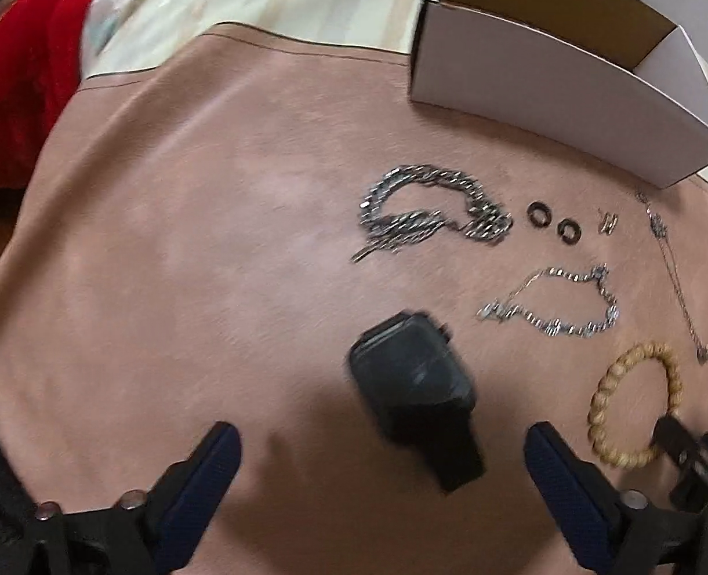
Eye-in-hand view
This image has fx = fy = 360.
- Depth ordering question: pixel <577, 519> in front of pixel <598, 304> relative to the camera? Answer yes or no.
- Yes
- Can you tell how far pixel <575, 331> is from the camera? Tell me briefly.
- 14.9 centimeters from the camera.
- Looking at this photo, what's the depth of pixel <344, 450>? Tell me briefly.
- Depth: 14.2 centimeters.
